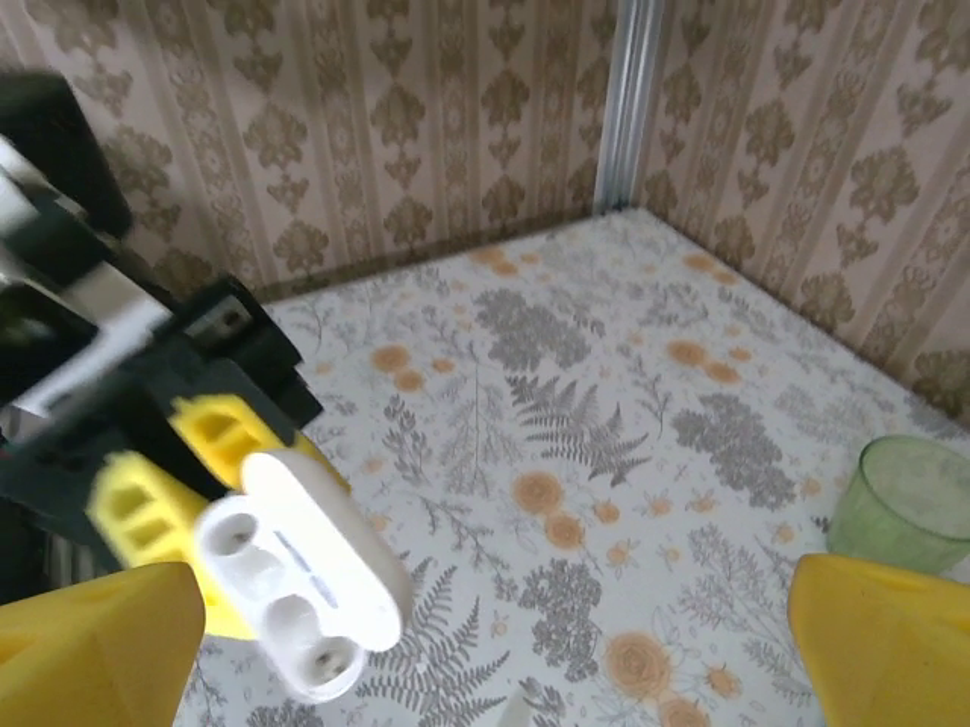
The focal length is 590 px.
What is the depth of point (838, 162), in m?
0.589
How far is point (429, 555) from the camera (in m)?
0.444
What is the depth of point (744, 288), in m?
0.702
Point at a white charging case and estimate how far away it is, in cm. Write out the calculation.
Pixel: (291, 552)
Edges: (241, 494), (367, 653)
Span in pixels = sqrt((367 - 241)^2 + (653 - 494)^2) = 203 px
Physical span: about 5.4 cm
Depth = focal length * physical span / span in pixels = 590 * 5.4 / 203 = 15.7 cm
